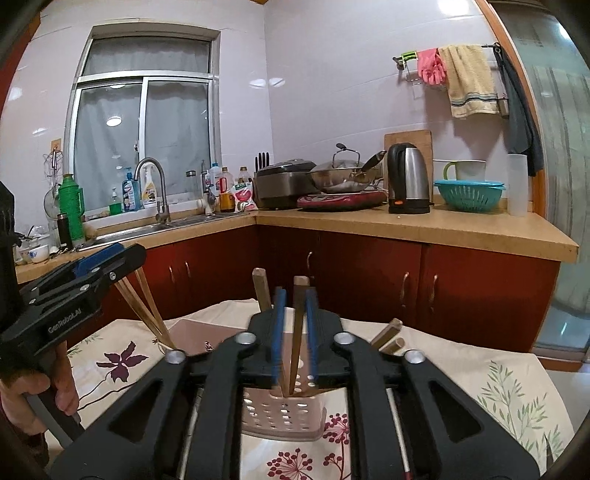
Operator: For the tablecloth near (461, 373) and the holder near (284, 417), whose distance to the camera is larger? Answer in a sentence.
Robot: Between the tablecloth near (461, 373) and the holder near (284, 417), the greater distance from the camera belongs to the tablecloth.
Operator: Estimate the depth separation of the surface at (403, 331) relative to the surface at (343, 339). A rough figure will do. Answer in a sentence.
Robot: Along the optical axis, the surface at (403, 331) lies beyond the surface at (343, 339) by 0.35 m.
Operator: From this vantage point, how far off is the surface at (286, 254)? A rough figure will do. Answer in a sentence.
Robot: From the lens, the surface at (286, 254) is about 0.90 m away.
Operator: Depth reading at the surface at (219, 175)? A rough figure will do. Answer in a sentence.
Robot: From the viewpoint of this photo, the surface at (219, 175) is 1.31 m away.
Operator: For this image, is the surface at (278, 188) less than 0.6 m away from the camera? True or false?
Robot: False.
